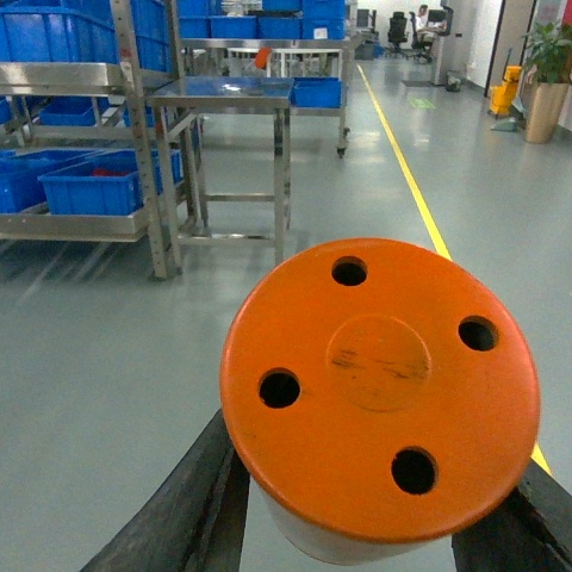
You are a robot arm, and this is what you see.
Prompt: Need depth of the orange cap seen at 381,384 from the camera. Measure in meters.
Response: 0.065m

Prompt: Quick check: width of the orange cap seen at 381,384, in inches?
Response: 1.7in

